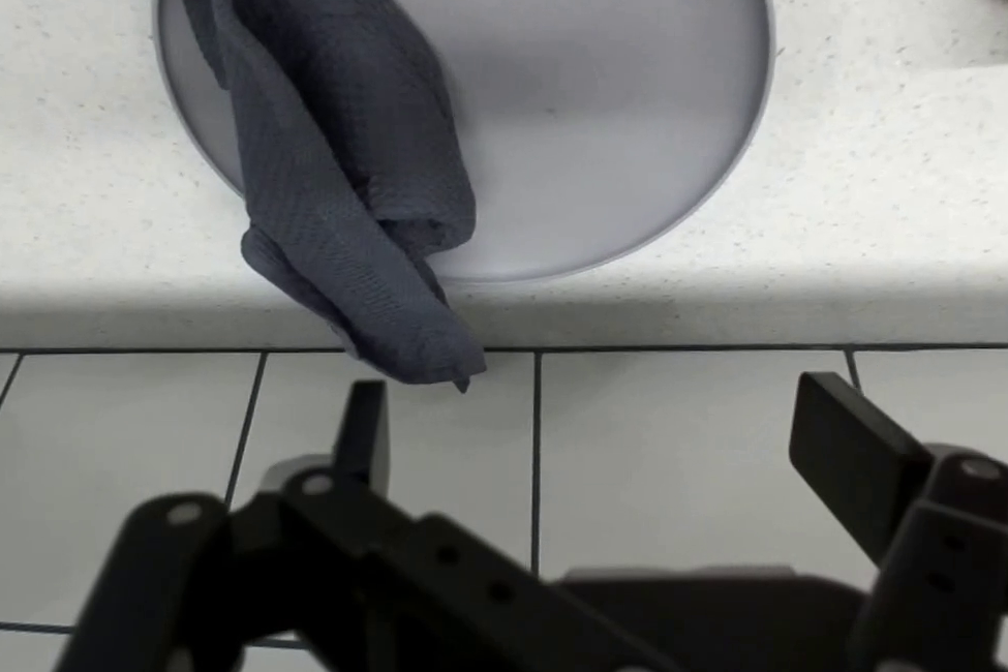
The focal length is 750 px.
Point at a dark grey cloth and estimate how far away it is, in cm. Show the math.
Position in the image: (321, 57)
Opposite edges: (245, 191), (456, 139)
Size in pixels = sqrt((456 - 245)^2 + (191 - 139)^2) = 217 px
True size: about 9.4 cm
Depth = focal length * true size / size in pixels = 750 * 9.4 / 217 = 32.5 cm
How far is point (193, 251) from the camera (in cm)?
47.0
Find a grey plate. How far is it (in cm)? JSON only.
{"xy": [605, 54], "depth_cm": 32.4}
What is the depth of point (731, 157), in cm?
35.1
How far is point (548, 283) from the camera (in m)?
0.468
